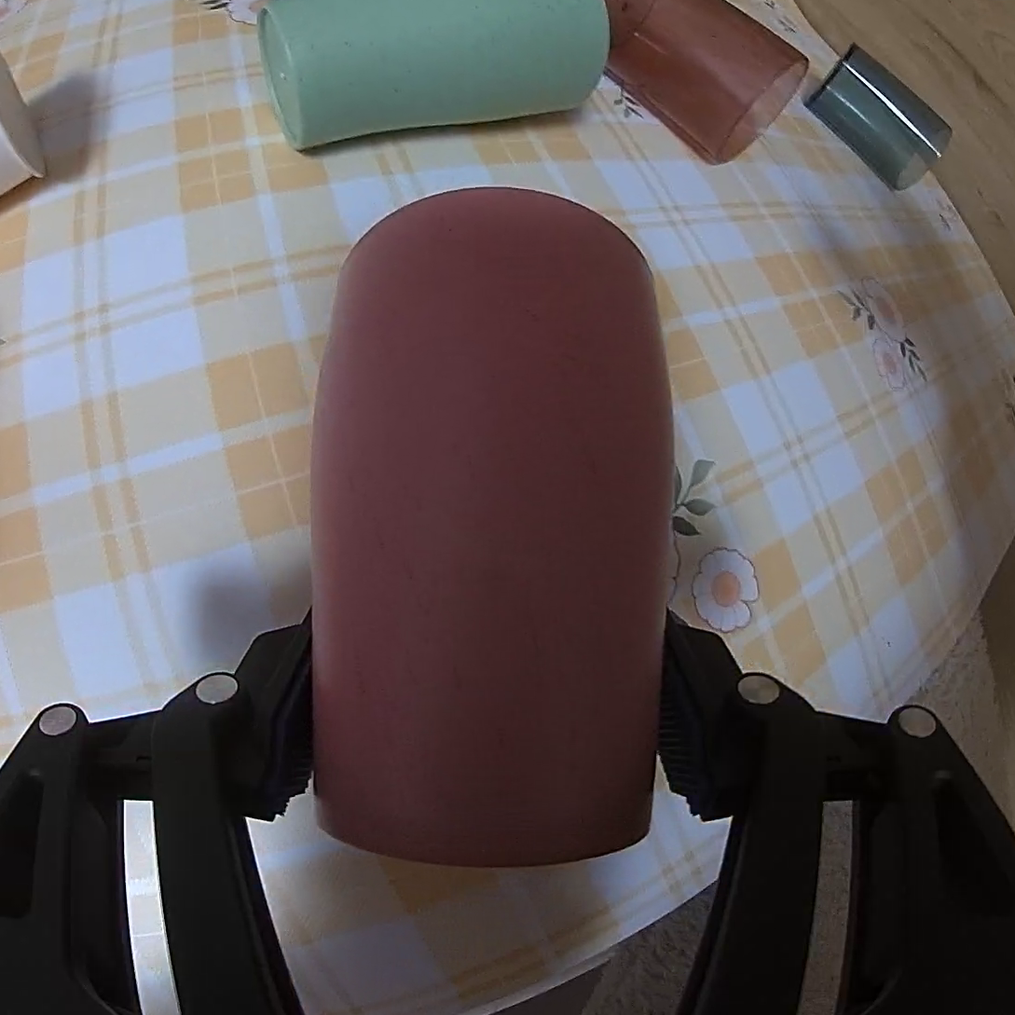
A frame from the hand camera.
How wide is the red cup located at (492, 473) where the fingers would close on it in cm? 5.7 centimeters
